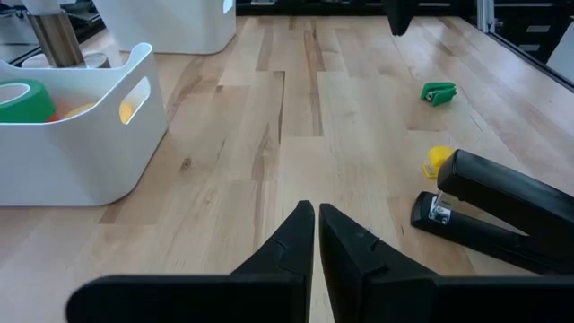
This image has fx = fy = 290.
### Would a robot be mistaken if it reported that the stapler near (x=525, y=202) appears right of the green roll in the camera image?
no

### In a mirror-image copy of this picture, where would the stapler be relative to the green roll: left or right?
left

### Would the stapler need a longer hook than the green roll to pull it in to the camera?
no

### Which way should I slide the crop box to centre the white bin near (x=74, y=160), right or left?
left

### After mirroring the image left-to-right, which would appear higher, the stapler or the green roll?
the green roll

